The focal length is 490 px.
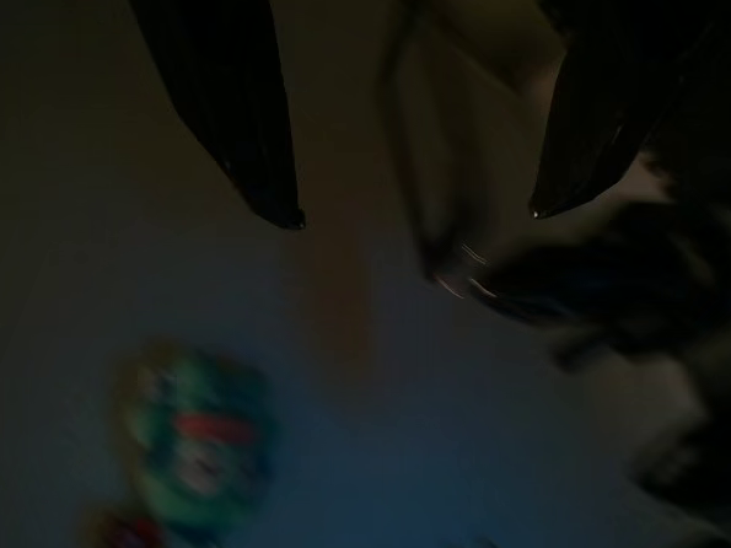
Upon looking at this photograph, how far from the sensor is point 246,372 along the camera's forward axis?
30.0 cm

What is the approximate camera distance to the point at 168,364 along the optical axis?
0.299m

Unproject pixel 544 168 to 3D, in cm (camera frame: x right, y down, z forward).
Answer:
(4.0, -2.3, 11.0)

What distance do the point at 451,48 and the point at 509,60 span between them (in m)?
0.102

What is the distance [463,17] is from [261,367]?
753 millimetres

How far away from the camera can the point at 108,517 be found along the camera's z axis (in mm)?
240

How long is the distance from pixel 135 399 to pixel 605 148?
25.3cm

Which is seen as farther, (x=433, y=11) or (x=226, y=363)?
(x=433, y=11)

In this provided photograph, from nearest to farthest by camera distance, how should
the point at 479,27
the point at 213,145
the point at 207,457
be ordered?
the point at 213,145
the point at 207,457
the point at 479,27

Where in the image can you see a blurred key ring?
(460, 274)

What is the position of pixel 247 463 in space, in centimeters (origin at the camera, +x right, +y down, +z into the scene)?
(-6.5, 10.4, 26.8)

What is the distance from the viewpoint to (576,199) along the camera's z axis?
0.099 m

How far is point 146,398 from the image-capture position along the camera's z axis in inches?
10.25

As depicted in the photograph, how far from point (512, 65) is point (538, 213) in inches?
32.67

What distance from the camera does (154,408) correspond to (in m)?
0.259

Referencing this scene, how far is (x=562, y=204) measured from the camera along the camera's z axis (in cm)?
10.5

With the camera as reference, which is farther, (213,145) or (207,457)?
(207,457)

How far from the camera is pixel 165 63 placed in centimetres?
7.2
